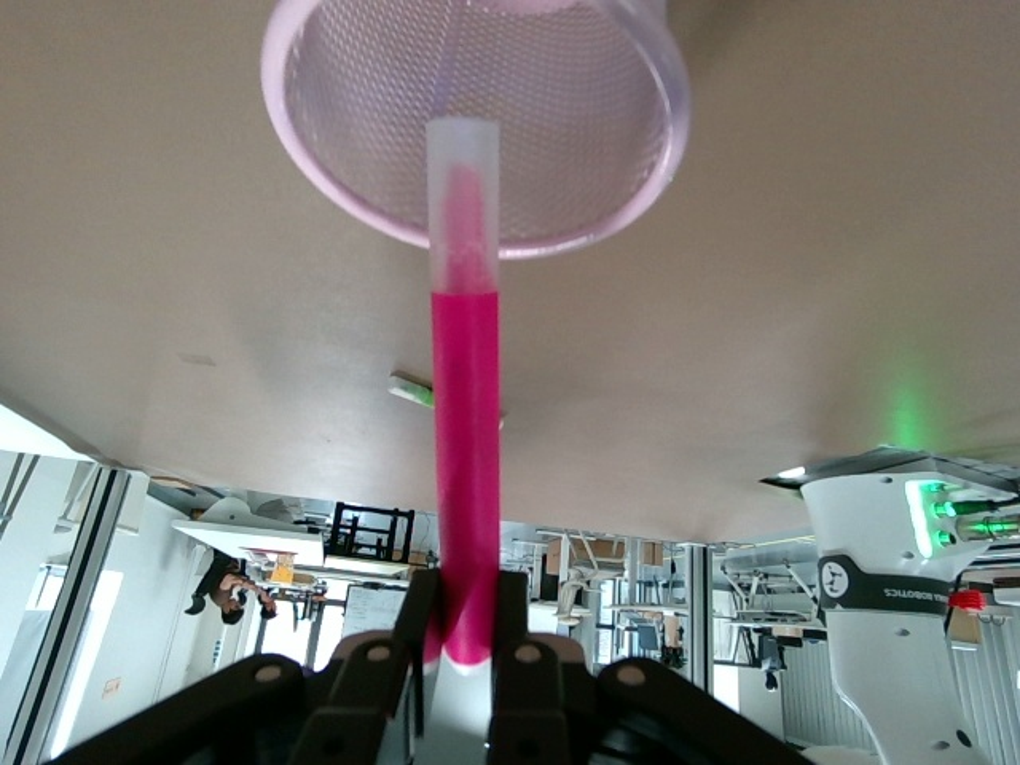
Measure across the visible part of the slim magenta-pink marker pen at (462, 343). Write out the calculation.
True size: about 12.5 cm
Edges: (462, 666), (463, 118)
Apparent size = sqrt((463 - 462)^2 + (666 - 118)^2) = 548 px
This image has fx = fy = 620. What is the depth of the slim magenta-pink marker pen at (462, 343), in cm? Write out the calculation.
Depth = focal length * true size / apparent size = 620 * 12.5 / 548 = 14.1 cm
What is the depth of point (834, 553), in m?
0.643
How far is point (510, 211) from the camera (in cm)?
18.7
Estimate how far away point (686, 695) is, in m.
0.104
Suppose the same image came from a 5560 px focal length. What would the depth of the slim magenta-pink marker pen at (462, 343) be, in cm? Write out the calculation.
Depth = focal length * true size / apparent size = 5560 * 12.5 / 548 = 126.8 cm
